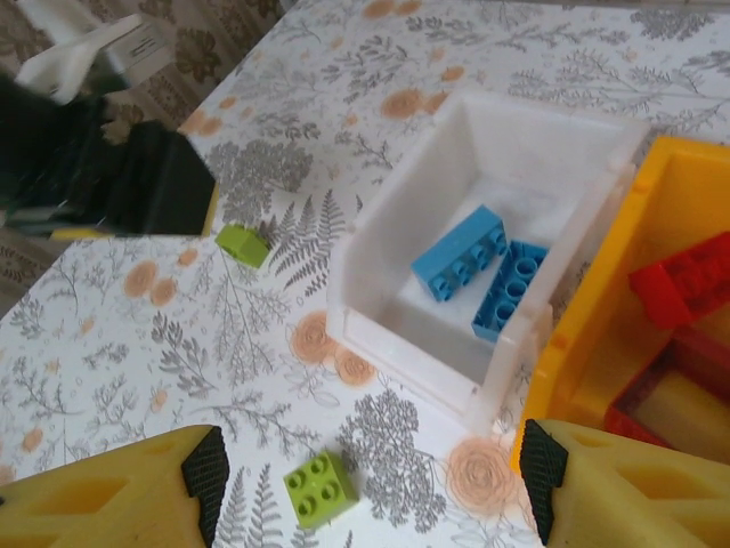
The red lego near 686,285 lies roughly 8 inches from the fingertips.
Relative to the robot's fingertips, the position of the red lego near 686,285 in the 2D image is higher.
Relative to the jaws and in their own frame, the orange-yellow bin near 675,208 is 7 inches right, 0 inches up and 6 inches forward.
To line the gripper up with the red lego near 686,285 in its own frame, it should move 6 inches right and 1 inch down.
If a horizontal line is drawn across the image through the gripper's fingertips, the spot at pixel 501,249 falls above it.
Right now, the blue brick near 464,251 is 8 inches from the gripper tips.
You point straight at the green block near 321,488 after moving 1 inch left and 6 inches down.
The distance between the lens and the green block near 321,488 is 10 inches.
